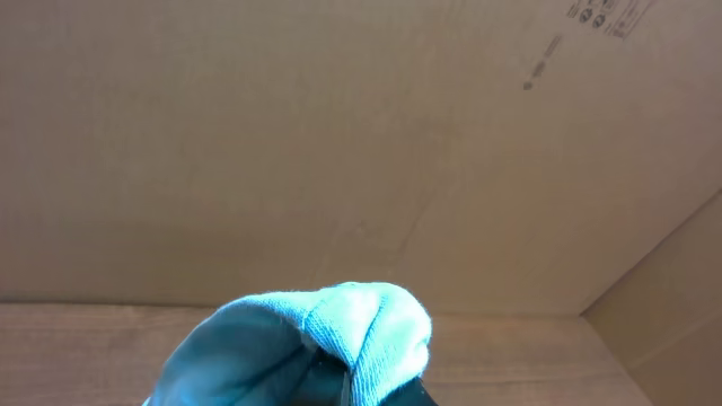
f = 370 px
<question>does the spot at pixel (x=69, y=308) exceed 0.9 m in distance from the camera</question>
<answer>Nope.</answer>
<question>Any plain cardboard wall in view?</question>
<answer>Yep.</answer>
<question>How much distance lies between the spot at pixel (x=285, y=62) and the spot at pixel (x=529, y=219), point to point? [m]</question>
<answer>~0.534 m.</answer>
